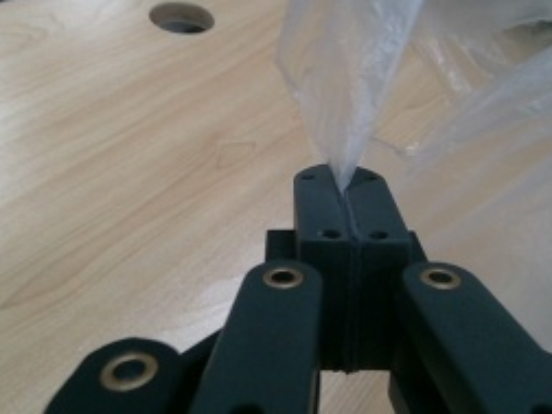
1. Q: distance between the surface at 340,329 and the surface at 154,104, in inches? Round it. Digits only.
10
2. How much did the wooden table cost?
The photo can't tell.
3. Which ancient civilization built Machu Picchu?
Machu Picchu was built by the Inca.
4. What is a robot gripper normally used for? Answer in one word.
Grasping
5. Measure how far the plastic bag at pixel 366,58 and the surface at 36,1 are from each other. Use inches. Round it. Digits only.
13
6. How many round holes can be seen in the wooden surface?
Just one.
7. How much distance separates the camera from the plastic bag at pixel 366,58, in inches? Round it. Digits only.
5
